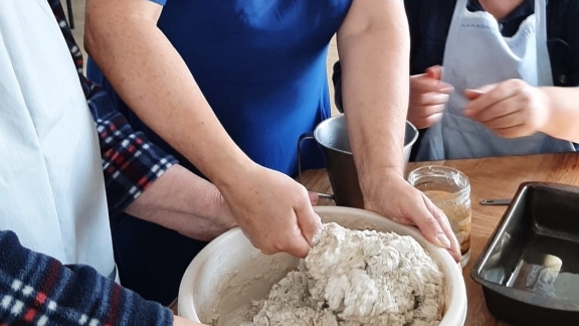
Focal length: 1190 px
- If I'm looking through this camera, how far away is the point at column 397, row 217?
- 1.45 m
- How far is the bread dough from me, looking through this camera?
- 1.30 m
- Tell me the distance from the viewpoint to the black bread baking pan at column 553, row 259.
- 1.55 m
- Please give distance of the bread dough at column 354, row 293 from the black bread baking pan at column 553, row 259.
- 0.37 m
- the point at column 384, row 6 further than 0.8 m from cam
Write 1 for yes and 0 for no.
- 1
